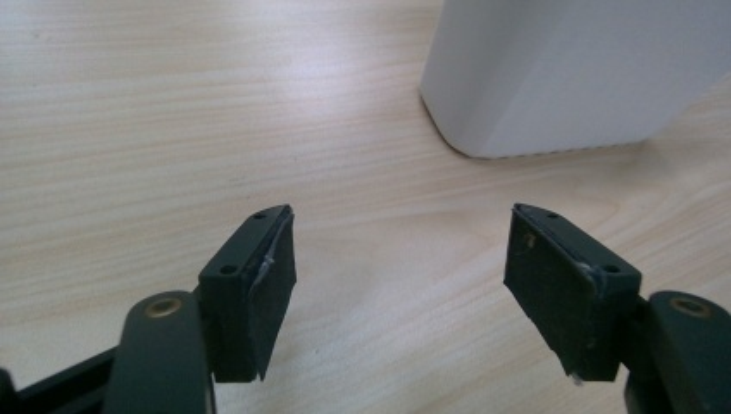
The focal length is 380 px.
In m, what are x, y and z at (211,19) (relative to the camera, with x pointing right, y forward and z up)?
(-0.094, 0.226, 0.114)

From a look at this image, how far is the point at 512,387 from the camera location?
134mm

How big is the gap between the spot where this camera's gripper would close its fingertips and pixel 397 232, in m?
0.05

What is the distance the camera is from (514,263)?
95mm

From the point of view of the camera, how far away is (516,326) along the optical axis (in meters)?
0.15

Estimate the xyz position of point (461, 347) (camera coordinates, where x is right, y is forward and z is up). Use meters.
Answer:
(0.036, 0.139, -0.052)

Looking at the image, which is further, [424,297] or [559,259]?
[424,297]

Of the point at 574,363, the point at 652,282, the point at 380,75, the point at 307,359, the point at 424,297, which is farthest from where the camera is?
the point at 380,75

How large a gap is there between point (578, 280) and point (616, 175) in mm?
172

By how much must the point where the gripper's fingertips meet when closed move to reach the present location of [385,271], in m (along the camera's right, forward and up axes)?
(-0.002, 0.038, -0.019)

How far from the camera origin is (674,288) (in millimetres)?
171

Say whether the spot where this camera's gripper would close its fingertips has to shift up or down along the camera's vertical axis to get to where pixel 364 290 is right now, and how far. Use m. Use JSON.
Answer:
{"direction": "down", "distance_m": 0.025}

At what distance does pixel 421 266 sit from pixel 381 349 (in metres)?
0.04

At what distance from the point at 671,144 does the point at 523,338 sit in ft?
0.60

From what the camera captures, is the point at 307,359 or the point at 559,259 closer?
the point at 559,259

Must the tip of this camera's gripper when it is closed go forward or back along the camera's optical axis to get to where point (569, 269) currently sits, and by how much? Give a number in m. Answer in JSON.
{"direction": "back", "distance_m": 0.040}

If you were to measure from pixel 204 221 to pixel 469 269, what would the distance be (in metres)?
0.11

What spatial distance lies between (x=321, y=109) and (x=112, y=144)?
3.81 inches

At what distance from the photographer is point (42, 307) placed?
4.83 inches

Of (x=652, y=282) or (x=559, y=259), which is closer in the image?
(x=559, y=259)

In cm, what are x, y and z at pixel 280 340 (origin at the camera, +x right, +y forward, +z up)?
(-3.0, 13.0, -4.6)

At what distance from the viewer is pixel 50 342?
0.387 ft

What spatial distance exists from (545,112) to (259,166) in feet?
0.43

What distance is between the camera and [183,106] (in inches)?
7.16

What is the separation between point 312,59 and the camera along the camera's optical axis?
21.9cm

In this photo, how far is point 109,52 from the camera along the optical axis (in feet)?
0.64

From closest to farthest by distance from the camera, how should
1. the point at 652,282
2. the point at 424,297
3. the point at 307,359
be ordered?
the point at 307,359 < the point at 424,297 < the point at 652,282
